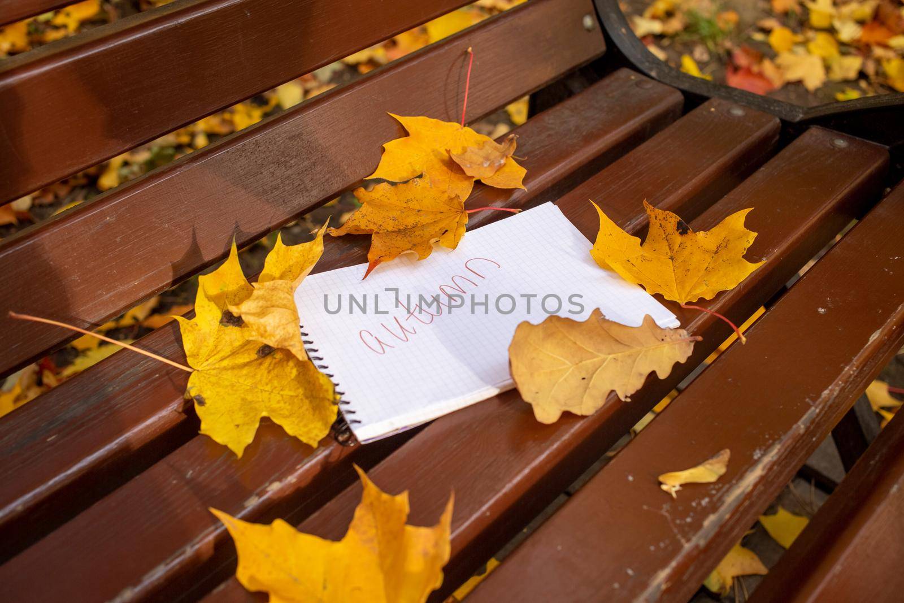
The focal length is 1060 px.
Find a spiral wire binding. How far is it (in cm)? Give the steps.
Location: (342, 417)
Edges: (303, 325), (352, 445)
Apparent size = √((352 - 303)² + (445 - 325)²) = 130 px
Actual size ≈ 8.0 cm
Distance from the camera = focal length × actual size / apparent size = 1060 × 8.0 / 130 = 65.2 cm
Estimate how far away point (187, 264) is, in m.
0.776
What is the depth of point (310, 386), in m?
0.660
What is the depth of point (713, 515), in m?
0.614
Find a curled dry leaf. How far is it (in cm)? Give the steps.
Location: (248, 370)
Edges: (199, 280), (309, 444)
Apparent size = √((309 - 199)² + (444 - 280)²) = 197 px
Actual size ≈ 12.6 cm
Distance from the camera = focal length × actual size / apparent size = 1060 × 12.6 / 197 = 67.8 cm
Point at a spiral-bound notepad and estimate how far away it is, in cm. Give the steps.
Location: (453, 317)
Edges: (317, 363), (608, 271)
Apparent size = √((608 - 317)² + (363 - 271)²) = 305 px
Actual size ≈ 20.7 cm
Distance from the camera = focal length × actual size / apparent size = 1060 × 20.7 / 305 = 71.9 cm
